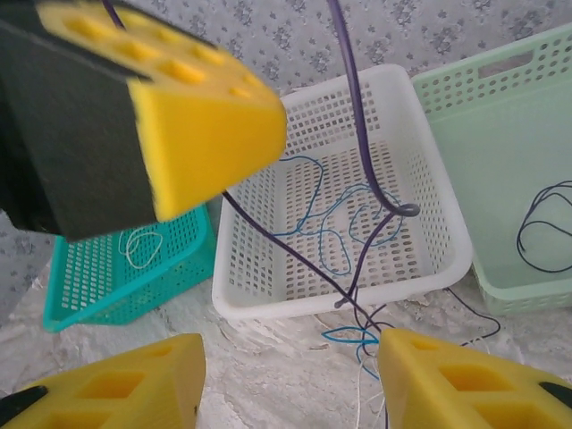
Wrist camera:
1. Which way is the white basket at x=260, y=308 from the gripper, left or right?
Hmm, left.
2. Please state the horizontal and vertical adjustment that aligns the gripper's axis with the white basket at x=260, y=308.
Go 2.7 centimetres left and 16.2 centimetres down.
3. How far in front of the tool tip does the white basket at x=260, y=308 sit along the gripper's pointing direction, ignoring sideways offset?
20.6 centimetres forward.
